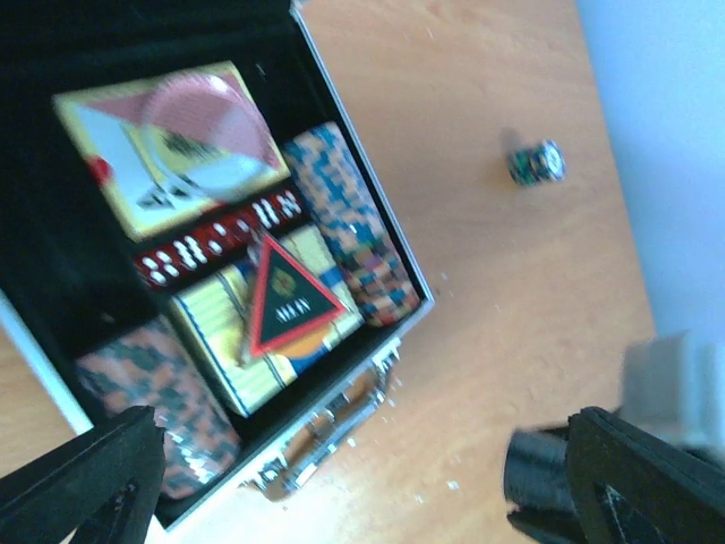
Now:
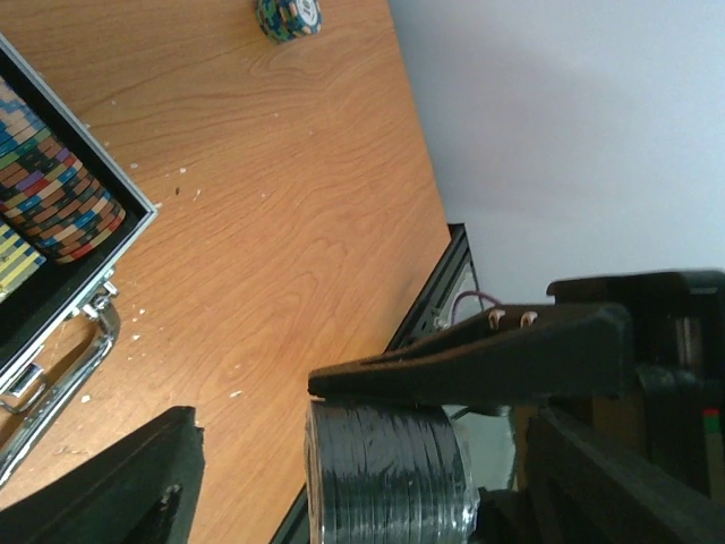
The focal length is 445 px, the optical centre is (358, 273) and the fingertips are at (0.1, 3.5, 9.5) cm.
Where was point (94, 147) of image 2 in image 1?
[405, 247]
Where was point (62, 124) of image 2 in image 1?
[391, 227]
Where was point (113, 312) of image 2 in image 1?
[389, 374]
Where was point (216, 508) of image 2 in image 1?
out of view
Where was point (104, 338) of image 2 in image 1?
[377, 392]
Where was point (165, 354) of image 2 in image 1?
[408, 425]
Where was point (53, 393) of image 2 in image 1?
[335, 429]
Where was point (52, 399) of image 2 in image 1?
[336, 432]
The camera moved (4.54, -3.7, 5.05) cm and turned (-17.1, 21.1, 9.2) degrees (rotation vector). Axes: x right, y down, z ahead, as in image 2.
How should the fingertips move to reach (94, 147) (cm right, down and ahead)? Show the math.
In image 1: (405, 247)
Lens distortion: small
With the camera's turn undone = (405, 247) rotated by (17.1, -21.1, -9.2) degrees = (218, 109)
Parallax in x = 218 - 94 = 124 px
Pixels from centre = 218 - 358 = -140 px
Depth = (focal length * move right - pixels from centre * move ahead) / parallax = (445 * 4.54 - (-140) * 5.05) / 124 = (2020.3 - (-707)) / 124 = 2727.3 / 124 = 22.0 cm
Right of the camera: about -13.2 cm
Down from the camera: about -6.3 cm
From the fingertips = (right, down, depth) - fingertips = (-13.2, -6.3, 22.0) - (0.1, 3.5, 9.5) = (-13.3, -9.8, 12.5) cm
Between the fingers? no
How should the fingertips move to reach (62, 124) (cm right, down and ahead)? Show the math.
In image 1: (391, 227)
Lens distortion: small
With the camera's turn undone = (391, 227) rotated by (17.1, -21.1, -9.2) degrees = (197, 86)
Parallax in x = 197 - 62 = 135 px
Pixels from centre = 197 - 358 = -161 px
Depth = (focal length * move right - pixels from centre * move ahead) / parallax = (445 * 4.54 - (-161) * 5.05) / 135 = (2020.3 - (-813.05)) / 135 = 2833.35 / 135 = 21.0 cm
Right of the camera: about -14.2 cm
Down from the camera: about -7.1 cm
From the fingertips = (right, down, depth) - fingertips = (-14.2, -7.1, 21.0) - (0.1, 3.5, 9.5) = (-14.3, -10.6, 11.5) cm
Between the fingers? no
